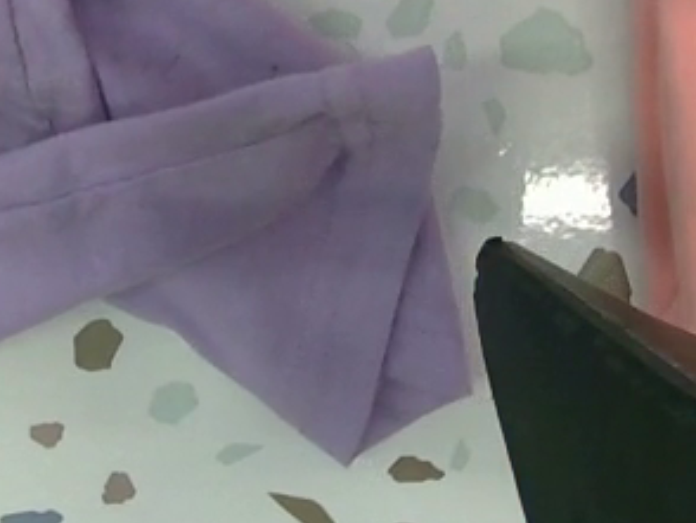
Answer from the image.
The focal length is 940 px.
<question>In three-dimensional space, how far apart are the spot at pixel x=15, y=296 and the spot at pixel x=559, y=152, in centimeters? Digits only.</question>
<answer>12.6</answer>
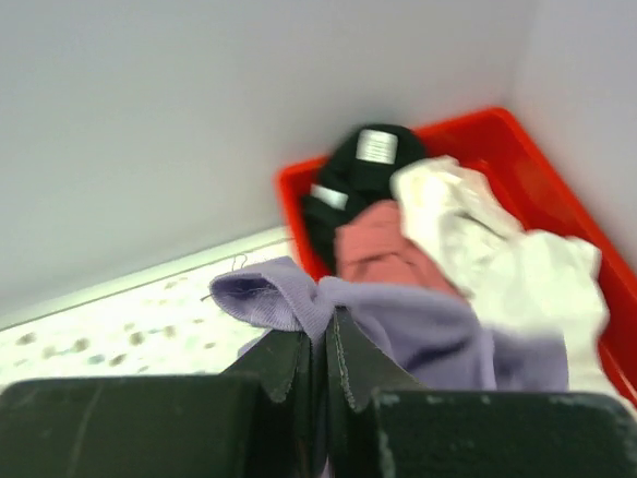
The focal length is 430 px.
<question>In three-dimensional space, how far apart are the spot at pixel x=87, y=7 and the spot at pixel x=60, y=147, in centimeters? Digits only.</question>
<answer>13.8</answer>
